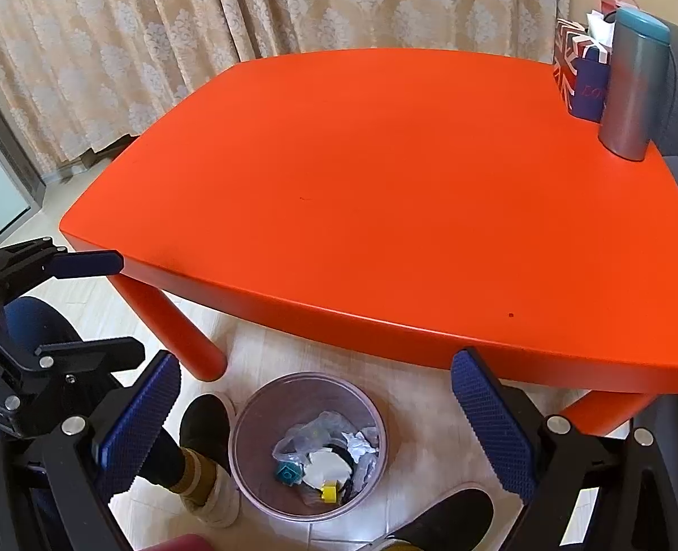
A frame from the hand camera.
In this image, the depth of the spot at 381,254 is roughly 9.4 in.
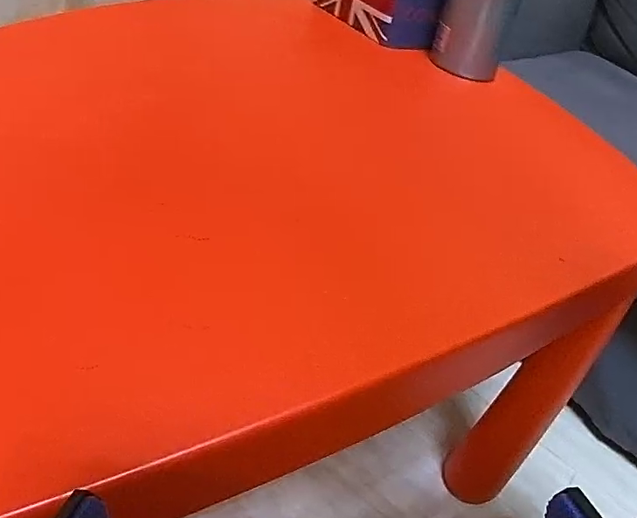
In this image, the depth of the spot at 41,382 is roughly 6.8 in.
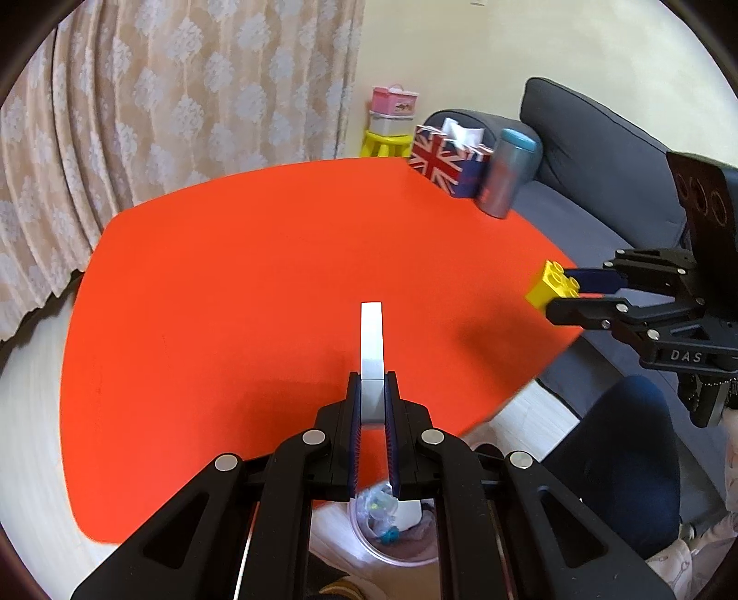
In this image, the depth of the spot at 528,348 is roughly 10.5 in.
